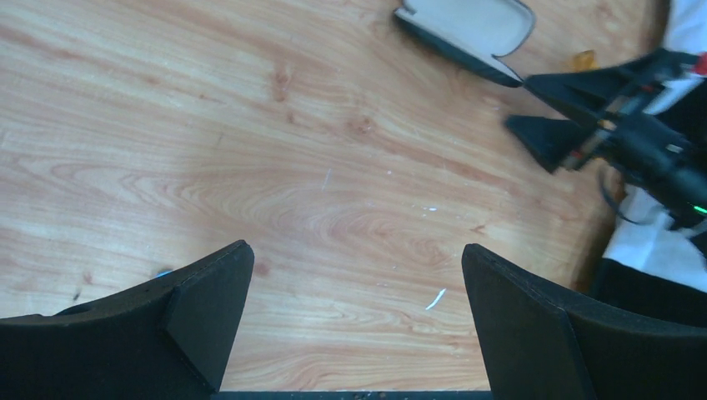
Need to know if the spot at column 102, row 190 is further from the camera than the spot at column 313, row 250. (Y/N)
N
Could you estimate how far the spot at column 115, row 288 is from the camera?
About 11 in
How long would a straight line from the spot at column 115, row 288 to the spot at column 102, row 190 be?
About 3 in
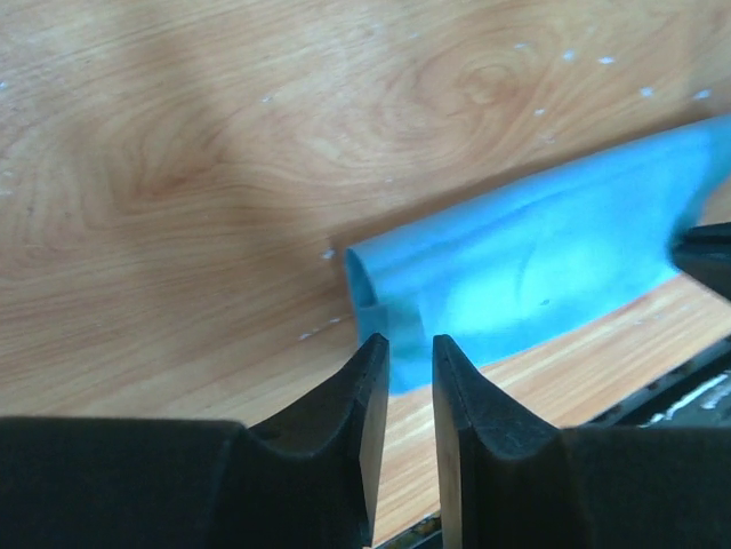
Need to know if the spot at column 94, row 197 is further from the camera than the spot at column 589, row 241. (Y/N)
N
Could you estimate how far the spot at column 348, row 365 is from the camera?
About 4 in
How long would a straight line from the spot at column 589, row 241 to the spot at column 348, row 365 be?
About 4 in
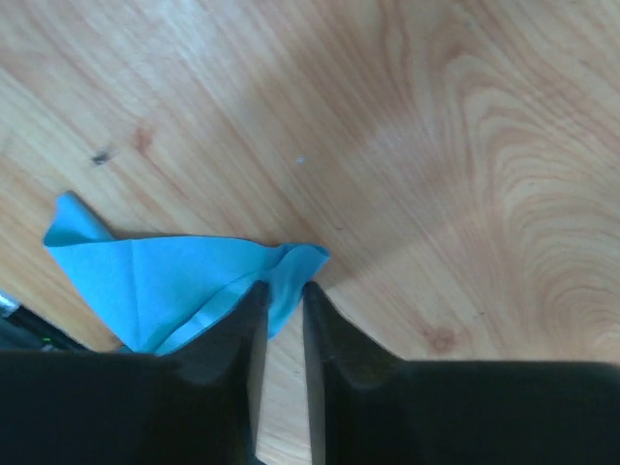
Could you estimate how far the spot at column 429, row 283 is from the camera?
About 6 in
How long would a straight line from the spot at column 186, row 242 to the spot at column 29, row 61 be?
About 3 in
